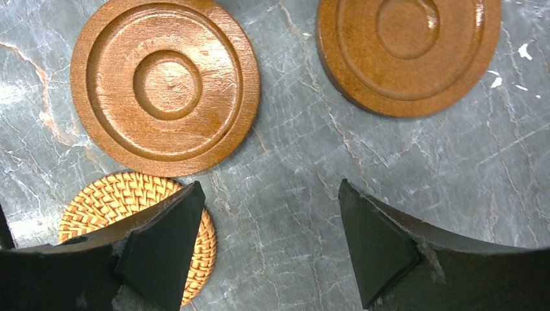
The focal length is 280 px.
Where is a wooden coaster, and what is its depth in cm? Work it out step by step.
Position in the image: (407, 48)
Opposite edges: (320, 58), (491, 58)
Span in the image = 491 - 320 = 171 px
Actual span ≈ 10.3 cm
Depth = focal length × actual span / span in the image = 280 × 10.3 / 171 = 16.9 cm
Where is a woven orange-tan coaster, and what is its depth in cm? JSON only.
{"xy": [124, 192], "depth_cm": 17.6}
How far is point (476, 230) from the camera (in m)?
0.195
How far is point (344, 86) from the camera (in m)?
0.165
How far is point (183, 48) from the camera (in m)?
0.163
